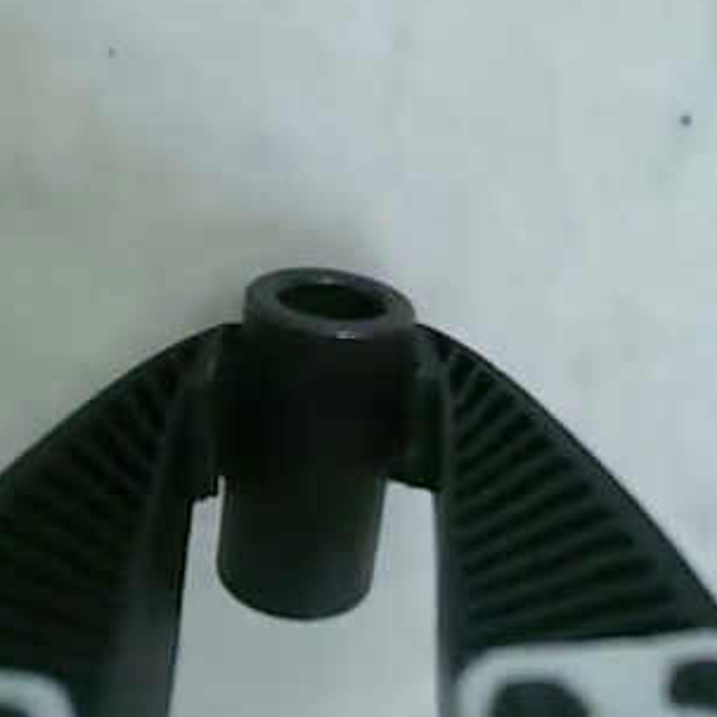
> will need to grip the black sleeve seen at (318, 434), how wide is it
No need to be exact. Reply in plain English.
Probably around 21 millimeters.
